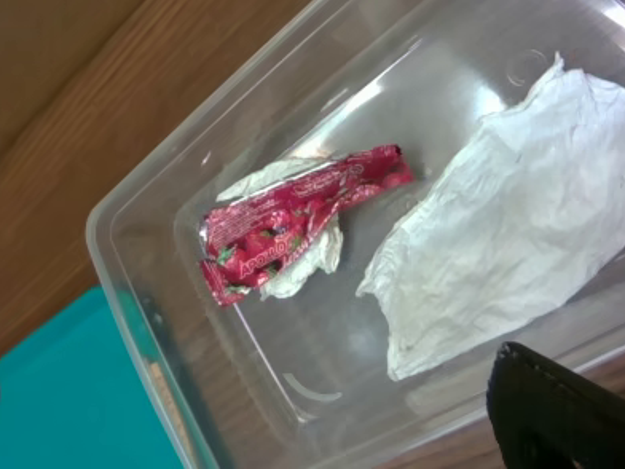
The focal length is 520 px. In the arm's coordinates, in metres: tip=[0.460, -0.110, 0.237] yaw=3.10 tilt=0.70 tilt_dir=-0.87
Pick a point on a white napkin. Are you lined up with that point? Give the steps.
White napkin: at (568, 168)
Spot straight below the gripper: (439, 267)
Offset right in the picture: about 0.064 m
Offset up in the picture: about 0.054 m
Picture right, in the arm's axes = (cos(yaw), sin(yaw)) = (cos(3.10), sin(3.10)) = (-0.999, 0.042)
Picture up, in the arm's axes = (-sin(yaw), cos(yaw)) = (-0.042, -0.999)
Move = offset right * picture right + offset up * picture up = 0.064 * (-0.999, 0.042) + 0.054 * (-0.042, -0.999) = (-0.066, -0.051) m
New position = tip + move = (0.460, -0.110) + (-0.066, -0.051) = (0.394, -0.161) m
Length of the move = sqrt((-0.066)^2 + (-0.051)^2) = 0.083 m
Lined up (within 0.02 m)? 0.083 >= 0.02, so no
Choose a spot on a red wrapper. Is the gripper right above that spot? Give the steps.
Red wrapper: at (260, 230)
Spot straight below the gripper: (439, 267)
Offset right in the picture: about -0.098 m
Offset up in the picture: about 0.020 m
Picture right, in the arm's axes = (cos(yaw), sin(yaw)) = (cos(3.10), sin(3.10)) = (-0.999, 0.042)
Picture up, in the arm's axes = (-sin(yaw), cos(yaw)) = (-0.042, -0.999)
Move = offset right * picture right + offset up * picture up = -0.098 * (-0.999, 0.042) + 0.020 * (-0.042, -0.999) = (0.097, -0.024) m
New position = tip + move = (0.460, -0.110) + (0.097, -0.024) = (0.557, -0.134) m
Length of the move = sqrt(0.097^2 + (-0.024)^2) = 0.100 m
Lined up (within 0.02 m)? 0.100 >= 0.02, so no
